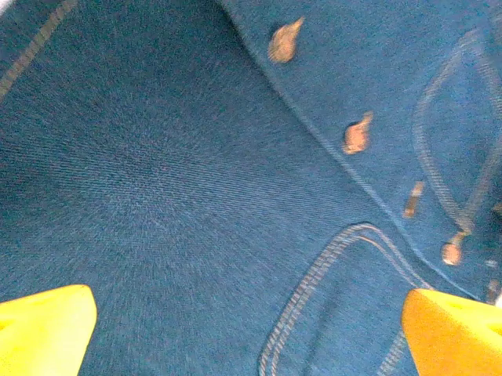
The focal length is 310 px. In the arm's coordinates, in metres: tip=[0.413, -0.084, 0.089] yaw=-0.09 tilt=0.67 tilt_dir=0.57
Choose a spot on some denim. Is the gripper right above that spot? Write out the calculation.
Denim: pixel (178, 180)
Going straight down, the gripper lands at: (174, 252)
Error right in the picture ~ 0.002 m
Error up in the picture ~ 0.035 m
Picture right, in the arm's axes = (cos(yaw), sin(yaw)) = (cos(-0.09), sin(-0.09)) = (0.996, -0.090)
Picture up, in the arm's axes = (-sin(yaw), cos(yaw)) = (0.090, 0.996)
Move = error right * picture right + error up * picture up = 0.002 * (0.996, -0.090) + 0.035 * (0.090, 0.996) = (0.005, 0.035) m
Target = tip + move = (0.413, -0.084) + (0.005, 0.035) = (0.418, -0.049) m
Distance to move = sqrt(0.005**2 + 0.035**2) = 0.035 m
Lined up (within 0.02 m)? 0.035 >= 0.02, so no
